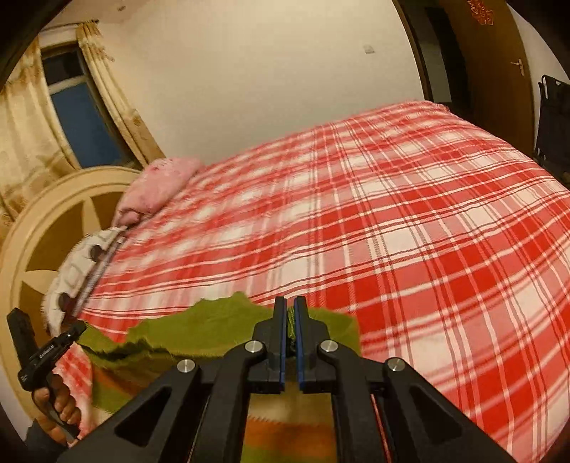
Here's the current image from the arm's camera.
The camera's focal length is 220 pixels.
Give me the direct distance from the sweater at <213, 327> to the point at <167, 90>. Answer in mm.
1802 millimeters
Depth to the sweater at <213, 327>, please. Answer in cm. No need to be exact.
29 centimeters
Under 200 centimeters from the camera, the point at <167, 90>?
yes
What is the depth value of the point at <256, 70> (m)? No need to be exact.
1.22 meters
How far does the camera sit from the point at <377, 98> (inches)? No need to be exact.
54 inches
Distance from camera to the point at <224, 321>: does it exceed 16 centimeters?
yes
